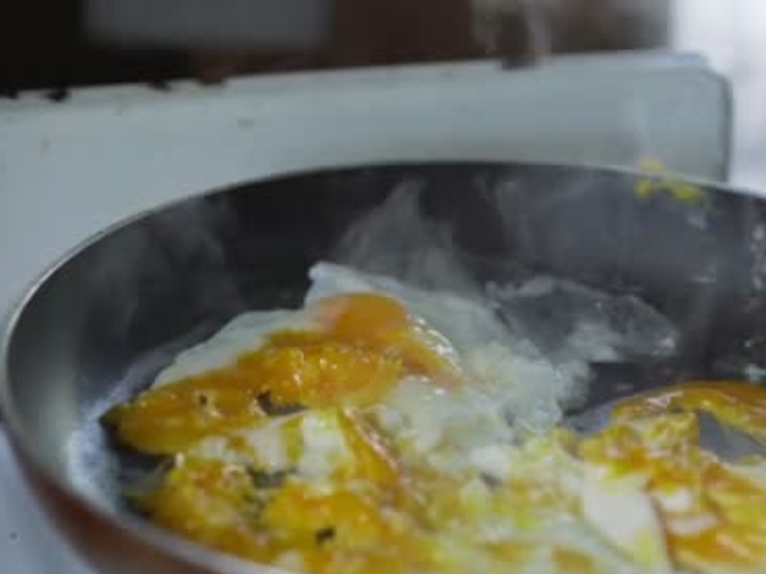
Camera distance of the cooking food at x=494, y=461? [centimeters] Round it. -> 55 cm
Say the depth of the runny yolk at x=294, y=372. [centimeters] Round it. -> 59 cm
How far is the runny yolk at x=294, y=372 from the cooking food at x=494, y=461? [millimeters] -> 73 mm
